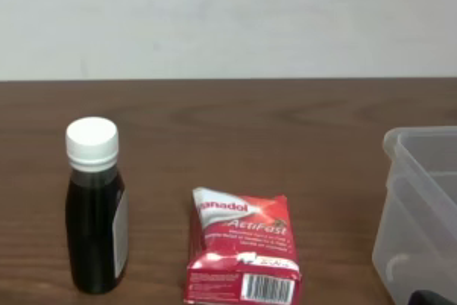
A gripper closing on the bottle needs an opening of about 3.7 centimeters.
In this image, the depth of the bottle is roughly 28.3 centimeters.
